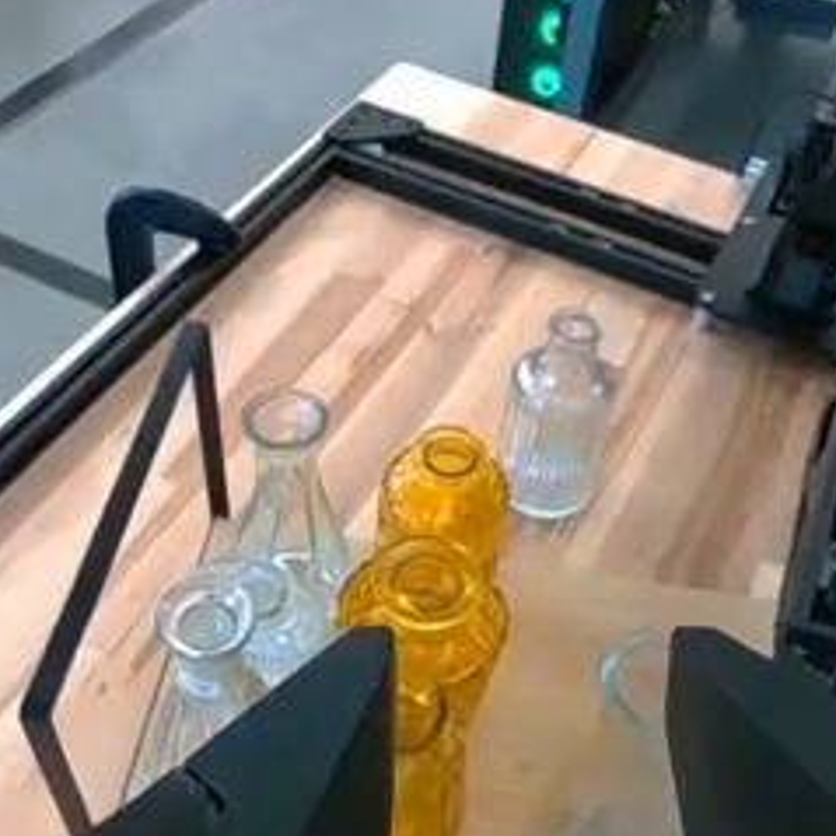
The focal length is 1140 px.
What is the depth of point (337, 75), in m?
2.681
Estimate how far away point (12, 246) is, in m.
2.136
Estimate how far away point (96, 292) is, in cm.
207.6
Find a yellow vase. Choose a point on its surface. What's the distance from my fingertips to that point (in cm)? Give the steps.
Where the fingertips would meet: at (549, 679), depth ≈ 11.0 cm
Yellow vase: at (442, 501), depth ≈ 51.0 cm
Forward = object depth − fingertip depth = 51.0 − 11.0 = 40.0 cm
Right of the fingertips ≈ -1.1 cm
Down from the fingertips ≈ -1.0 cm
Straight-line distance = √(forward² + right² + down²) = √(40.0² + (-1.1)² + (-1.0)²) = 40.0 cm
